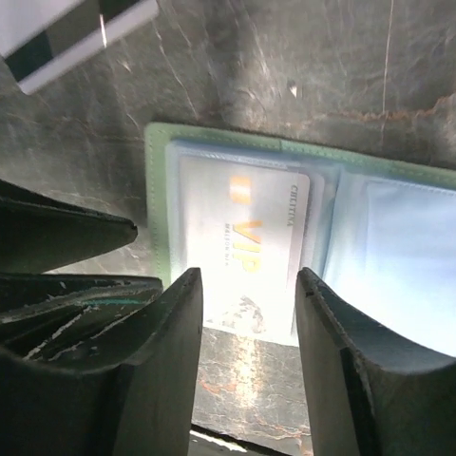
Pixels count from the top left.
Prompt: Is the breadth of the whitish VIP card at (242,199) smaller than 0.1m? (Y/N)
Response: Y

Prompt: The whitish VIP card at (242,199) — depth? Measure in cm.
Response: roughly 16.7cm

